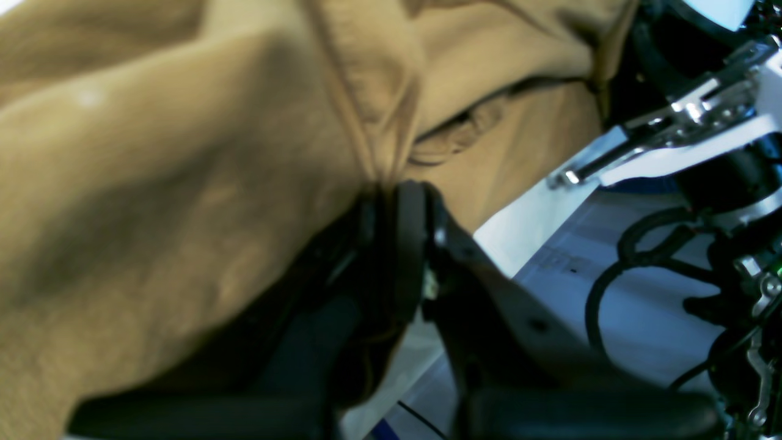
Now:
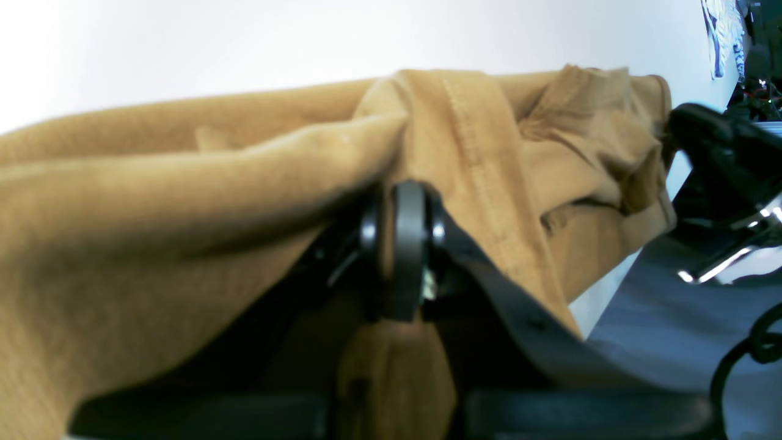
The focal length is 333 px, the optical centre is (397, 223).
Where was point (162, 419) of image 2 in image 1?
on the gripper
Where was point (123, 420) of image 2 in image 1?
on the gripper
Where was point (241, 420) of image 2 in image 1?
on the gripper
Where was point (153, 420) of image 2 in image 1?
on the gripper
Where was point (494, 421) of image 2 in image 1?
on the gripper
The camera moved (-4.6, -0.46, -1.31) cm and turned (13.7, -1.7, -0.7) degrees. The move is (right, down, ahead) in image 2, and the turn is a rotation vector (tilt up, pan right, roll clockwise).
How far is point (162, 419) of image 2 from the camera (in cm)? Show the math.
Match in image 1: it moves with the camera, so can't triangulate
Depth by eye ≈ 3.7 cm
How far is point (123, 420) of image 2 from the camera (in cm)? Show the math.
Match in image 1: it moves with the camera, so can't triangulate
Depth by eye ≈ 3.7 cm
